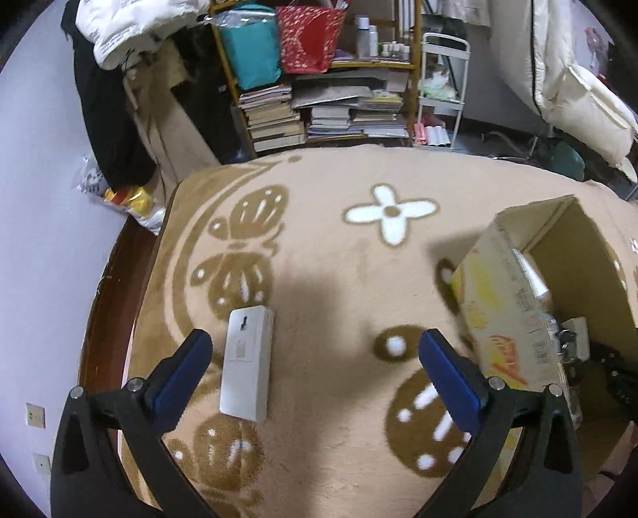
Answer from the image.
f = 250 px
Looking at point column 346, row 159 and point column 356, row 106, the one further back is point column 356, row 106.
Along the camera's viewing axis, point column 197, row 354 is 3.6 inches out.
Point column 336, row 382 appears at a camera distance of 7.7 inches.
Point column 463, row 348 is at a depth of 7.6 inches.
The distance between the camera and point column 217, row 188 comes out to 14.7 inches.
Point column 217, row 188 lies at a distance from point column 356, row 106 of about 29.4 inches.
Point column 304, row 398 appears at a camera distance of 7.5 inches.
